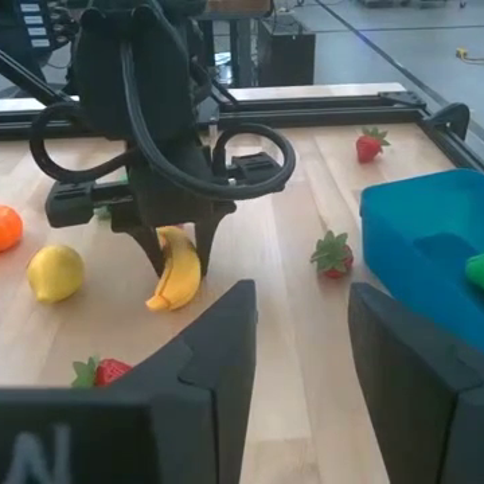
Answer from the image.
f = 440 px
How far is it from the fingertips to the yellow banana (millimeters)? 256mm
whats the distance to the blue tupperware located at [442, 215] from the gripper fingers
(in millimeters) 364mm
